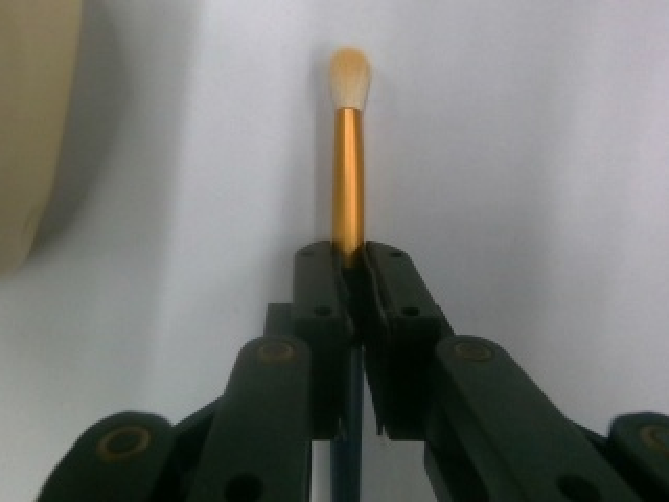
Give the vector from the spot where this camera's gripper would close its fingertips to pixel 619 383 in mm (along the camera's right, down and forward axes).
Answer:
(67, 26, 2)

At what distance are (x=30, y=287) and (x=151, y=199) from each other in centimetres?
3.5

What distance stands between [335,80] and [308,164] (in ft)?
0.063

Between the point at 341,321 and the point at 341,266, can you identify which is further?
the point at 341,266

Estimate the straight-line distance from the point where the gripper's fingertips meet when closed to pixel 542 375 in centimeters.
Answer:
5.3

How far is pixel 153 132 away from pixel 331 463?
0.271 ft

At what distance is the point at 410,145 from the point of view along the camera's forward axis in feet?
0.347

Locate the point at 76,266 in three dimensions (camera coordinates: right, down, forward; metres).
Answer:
(-0.059, 0.004, 0.099)

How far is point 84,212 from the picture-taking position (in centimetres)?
9.9

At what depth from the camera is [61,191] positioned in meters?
0.098

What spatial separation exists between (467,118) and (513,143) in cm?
1.2

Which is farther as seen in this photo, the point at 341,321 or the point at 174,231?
the point at 174,231

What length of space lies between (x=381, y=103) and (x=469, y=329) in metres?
0.057

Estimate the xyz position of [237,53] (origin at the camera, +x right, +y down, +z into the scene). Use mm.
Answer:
(-22, -44, 100)

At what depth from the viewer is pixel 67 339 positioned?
0.329 ft

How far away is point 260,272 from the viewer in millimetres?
104

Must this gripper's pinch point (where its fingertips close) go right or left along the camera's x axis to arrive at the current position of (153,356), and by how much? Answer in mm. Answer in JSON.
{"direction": "left", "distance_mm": 45}

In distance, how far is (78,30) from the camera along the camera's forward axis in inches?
3.59

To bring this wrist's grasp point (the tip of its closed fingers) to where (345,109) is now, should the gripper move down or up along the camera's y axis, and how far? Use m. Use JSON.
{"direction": "up", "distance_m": 0.037}

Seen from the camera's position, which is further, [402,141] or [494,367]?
[402,141]

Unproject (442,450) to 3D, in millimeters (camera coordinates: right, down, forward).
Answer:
(16, 29, 67)

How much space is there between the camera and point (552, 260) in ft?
0.365

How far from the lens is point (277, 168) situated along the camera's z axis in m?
0.103

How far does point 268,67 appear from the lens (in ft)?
0.332

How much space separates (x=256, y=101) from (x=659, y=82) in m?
0.095
